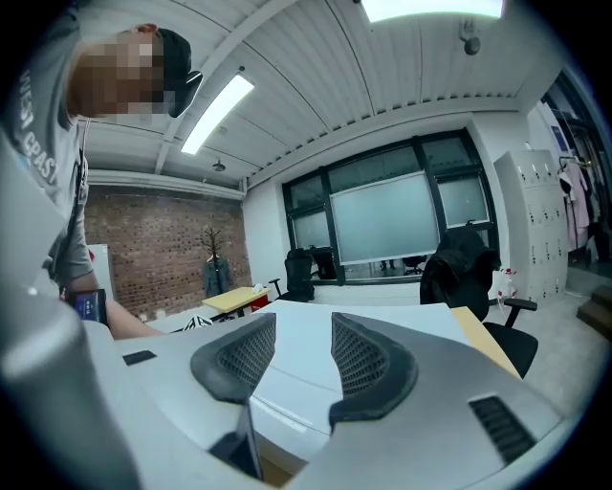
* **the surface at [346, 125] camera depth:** 1.836 meters
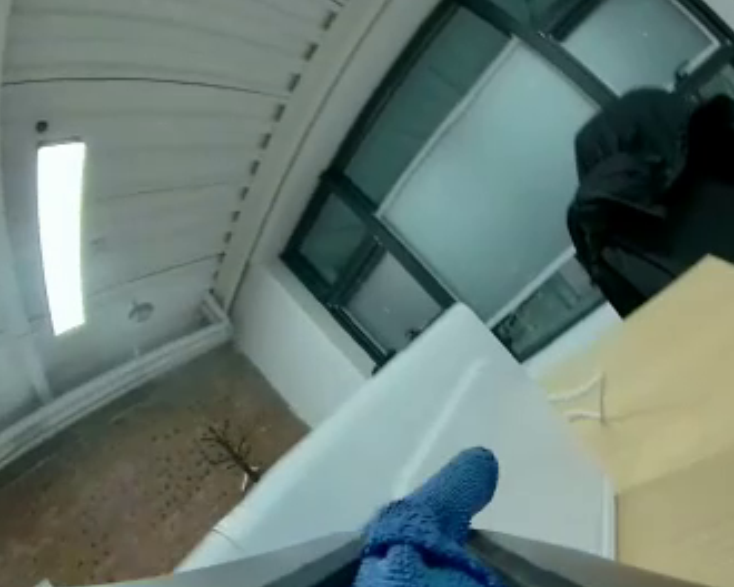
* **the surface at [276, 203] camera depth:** 2.737 meters
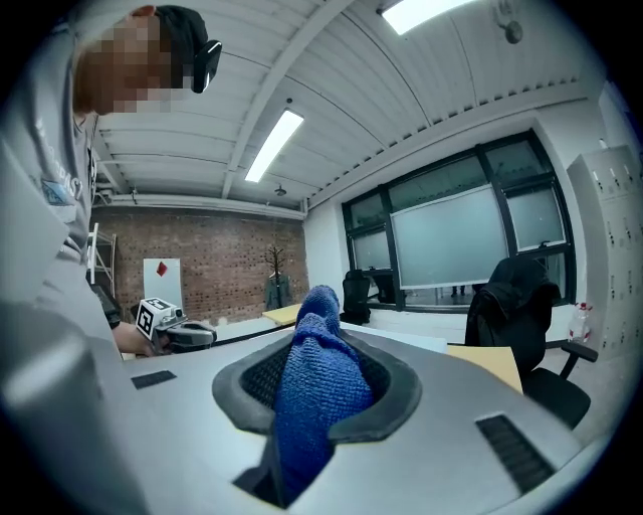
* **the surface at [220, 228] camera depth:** 2.571 meters
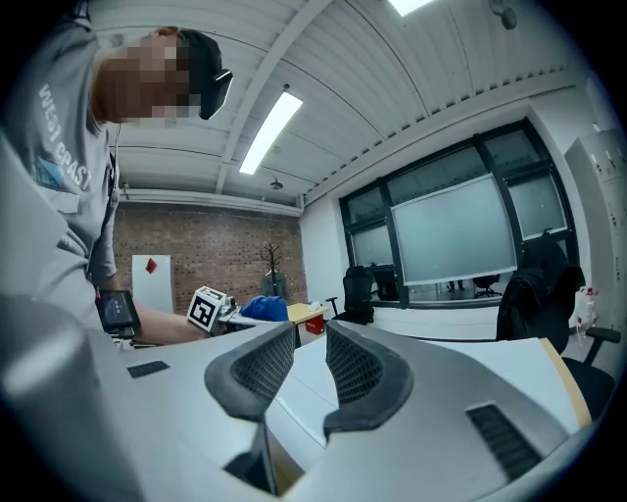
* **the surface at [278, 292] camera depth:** 2.763 meters
